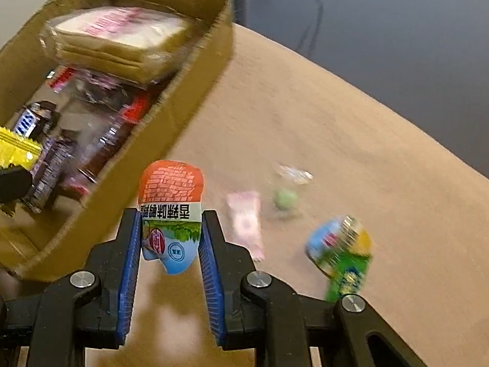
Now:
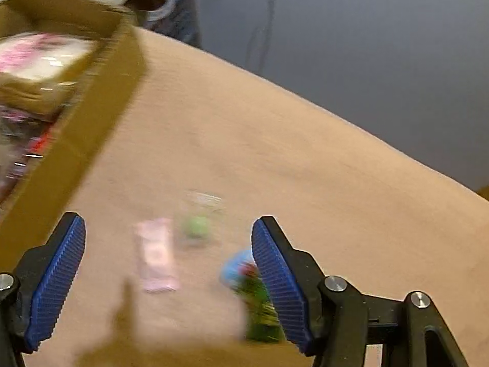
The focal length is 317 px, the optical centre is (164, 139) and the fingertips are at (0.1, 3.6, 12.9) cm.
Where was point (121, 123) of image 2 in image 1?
[208, 100]
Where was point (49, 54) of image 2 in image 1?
[146, 26]
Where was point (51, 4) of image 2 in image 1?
out of view
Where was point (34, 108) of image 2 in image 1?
[131, 75]
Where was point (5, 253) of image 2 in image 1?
[87, 228]
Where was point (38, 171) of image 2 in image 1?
[139, 137]
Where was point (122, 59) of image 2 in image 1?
[220, 38]
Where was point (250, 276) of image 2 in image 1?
[333, 247]
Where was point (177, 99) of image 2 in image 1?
[261, 82]
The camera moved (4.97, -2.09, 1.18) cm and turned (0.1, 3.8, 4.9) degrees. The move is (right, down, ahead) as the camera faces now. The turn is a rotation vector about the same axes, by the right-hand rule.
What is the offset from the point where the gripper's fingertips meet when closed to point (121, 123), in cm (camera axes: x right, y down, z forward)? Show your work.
In image 1: (208, 100)
Lens distortion: small
Corrected for the turn = (208, 100) rotated by (-0.1, -3.8, -4.9) degrees = (183, 98)
Shift in x = 183 - 121 = 62 px
Pixels from centre = 183 - 164 = 19 px
Depth = (focal length * move right - pixels from centre * move ahead) / shift = (317 * 4.97 - 19 * 1.18) / 62 = (1575.49 - 22.42) / 62 = 1553.07 / 62 = 25.0 cm
Right of the camera = (x - centre x) * depth / focal length = (121 - 164) * 25.0 / 317 = -3.4 cm
Down from the camera = (y - centre y) * depth / focal length = (123 - 139) * 25.0 / 317 = -1.3 cm
From the fingertips = (right, down, depth) - fingertips = (-3.4, -1.3, 25.0) - (0.1, 3.6, 12.9) = (-3.5, -4.9, 12.1) cm
Would closing now pinch that exact spot? no
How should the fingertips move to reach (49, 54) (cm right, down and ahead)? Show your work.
In image 1: (146, 26)
Lens distortion: too large to triangulate
Depth by eye ≈ 21.5 cm
Right of the camera ≈ -8.4 cm
Down from the camera ≈ -6.2 cm
From the fingertips = (right, down, depth) - fingertips = (-8.4, -6.2, 21.5) - (0.1, 3.6, 12.9) = (-8.5, -9.8, 8.6) cm
Would closing now pinch that exact spot? no
